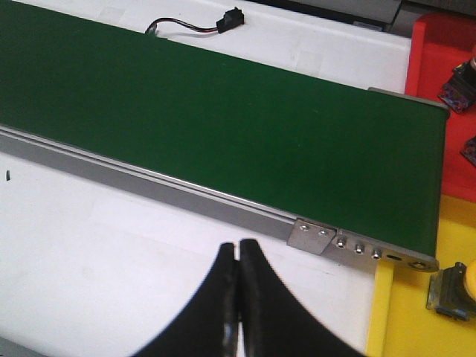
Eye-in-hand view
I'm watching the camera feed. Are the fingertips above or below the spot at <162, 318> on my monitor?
Above.
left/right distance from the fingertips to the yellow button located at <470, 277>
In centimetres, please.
16.8 centimetres right.
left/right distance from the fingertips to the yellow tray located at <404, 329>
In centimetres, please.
14.3 centimetres right.
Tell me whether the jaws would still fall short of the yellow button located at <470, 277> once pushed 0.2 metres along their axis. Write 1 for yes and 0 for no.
0
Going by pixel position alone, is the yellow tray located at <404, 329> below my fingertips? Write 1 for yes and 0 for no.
1.
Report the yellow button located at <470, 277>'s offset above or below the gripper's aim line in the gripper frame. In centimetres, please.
9.8 centimetres down.
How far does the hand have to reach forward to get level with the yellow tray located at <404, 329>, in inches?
6.2 inches.
